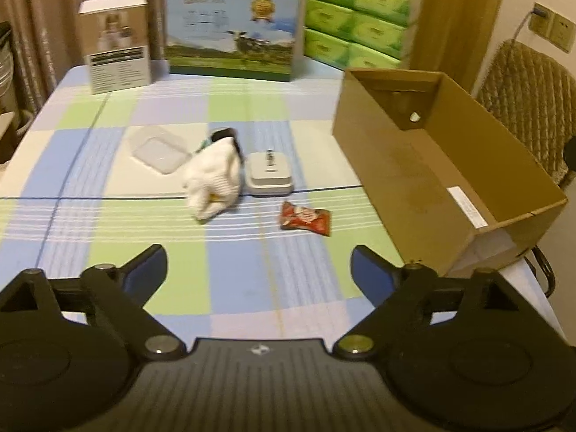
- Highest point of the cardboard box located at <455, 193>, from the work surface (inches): 5.4
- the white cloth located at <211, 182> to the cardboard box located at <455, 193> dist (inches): 13.7
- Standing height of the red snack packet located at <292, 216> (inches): 0.6
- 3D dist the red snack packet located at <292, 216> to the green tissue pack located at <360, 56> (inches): 19.5
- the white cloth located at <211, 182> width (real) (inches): 3.2
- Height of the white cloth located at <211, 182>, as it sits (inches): 2.3
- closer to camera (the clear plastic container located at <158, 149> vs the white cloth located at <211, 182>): white cloth
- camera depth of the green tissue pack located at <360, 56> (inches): 28.8
